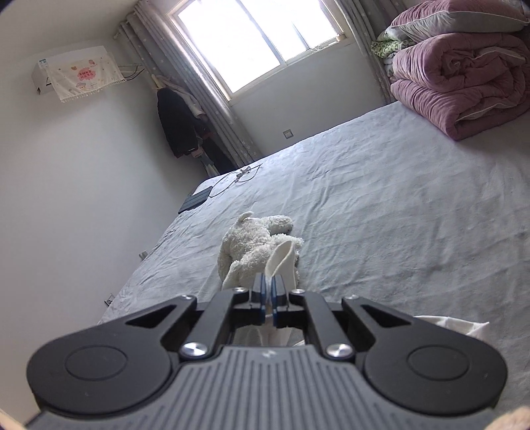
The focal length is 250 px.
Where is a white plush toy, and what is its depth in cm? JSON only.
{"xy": [251, 240], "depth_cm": 57.3}
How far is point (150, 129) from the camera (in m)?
2.177
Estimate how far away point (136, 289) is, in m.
0.967
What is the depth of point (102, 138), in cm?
170.9
